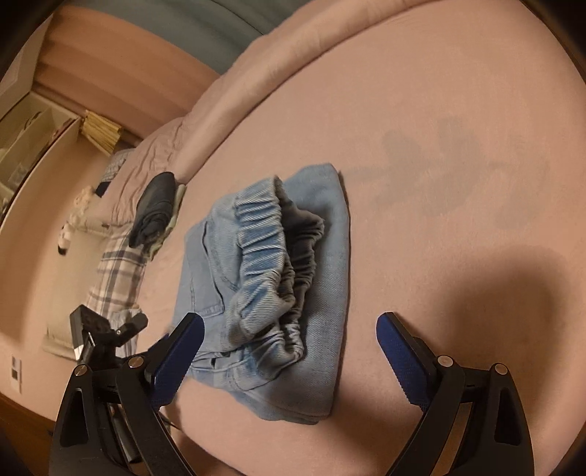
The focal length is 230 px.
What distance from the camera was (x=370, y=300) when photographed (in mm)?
121

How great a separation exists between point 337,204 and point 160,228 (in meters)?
0.598

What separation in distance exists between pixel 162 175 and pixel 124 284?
41.8 centimetres

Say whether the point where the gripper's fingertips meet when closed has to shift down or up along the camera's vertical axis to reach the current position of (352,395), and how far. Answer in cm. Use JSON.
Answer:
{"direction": "down", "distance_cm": 4.4}

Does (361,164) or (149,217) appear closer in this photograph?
(361,164)

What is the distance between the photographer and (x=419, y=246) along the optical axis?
0.364 feet

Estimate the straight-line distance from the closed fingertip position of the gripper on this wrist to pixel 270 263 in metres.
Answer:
0.032

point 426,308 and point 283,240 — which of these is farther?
point 283,240

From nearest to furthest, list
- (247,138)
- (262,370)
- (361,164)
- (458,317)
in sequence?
(458,317) < (262,370) < (361,164) < (247,138)

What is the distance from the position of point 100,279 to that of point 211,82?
1194 millimetres

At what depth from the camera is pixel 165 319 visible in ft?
1.241

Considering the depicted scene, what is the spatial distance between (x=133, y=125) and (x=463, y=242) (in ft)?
5.964

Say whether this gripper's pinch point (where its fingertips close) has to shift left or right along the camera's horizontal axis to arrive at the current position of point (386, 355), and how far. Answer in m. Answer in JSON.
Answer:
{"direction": "right", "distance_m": 0.043}

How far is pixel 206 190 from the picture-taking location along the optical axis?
0.471m

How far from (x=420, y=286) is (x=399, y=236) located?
0.108 ft

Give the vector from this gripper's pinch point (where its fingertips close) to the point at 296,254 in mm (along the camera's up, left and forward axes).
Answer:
(33, -1, 17)

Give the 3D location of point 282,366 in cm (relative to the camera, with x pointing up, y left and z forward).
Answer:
(-6.8, 0.6, 11.9)

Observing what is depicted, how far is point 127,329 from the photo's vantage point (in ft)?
0.803

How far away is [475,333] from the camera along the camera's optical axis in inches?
2.85

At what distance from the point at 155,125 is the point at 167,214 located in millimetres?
1118

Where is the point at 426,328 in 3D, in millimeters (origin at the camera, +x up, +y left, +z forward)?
(-39, -65, 92)

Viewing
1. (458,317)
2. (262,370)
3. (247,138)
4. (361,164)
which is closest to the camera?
(458,317)

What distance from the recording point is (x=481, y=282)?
7.9 centimetres

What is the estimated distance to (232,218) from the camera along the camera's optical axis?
146 millimetres

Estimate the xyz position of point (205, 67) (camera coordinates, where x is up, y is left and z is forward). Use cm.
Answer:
(104.4, 50.4, 93.2)

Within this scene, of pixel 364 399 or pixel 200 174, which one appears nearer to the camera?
pixel 364 399

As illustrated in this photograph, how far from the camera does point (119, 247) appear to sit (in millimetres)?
713
